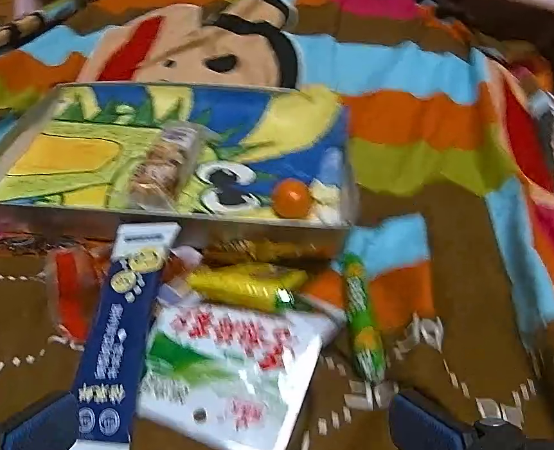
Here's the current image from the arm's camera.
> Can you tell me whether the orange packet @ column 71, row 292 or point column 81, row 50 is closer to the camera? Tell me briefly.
Looks like the orange packet @ column 71, row 292.
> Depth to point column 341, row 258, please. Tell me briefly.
372 millimetres or so.
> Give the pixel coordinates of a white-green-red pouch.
column 235, row 375
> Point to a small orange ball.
column 290, row 200
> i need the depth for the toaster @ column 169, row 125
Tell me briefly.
I don't see the toaster anywhere in the frame.
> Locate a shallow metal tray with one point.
column 74, row 218
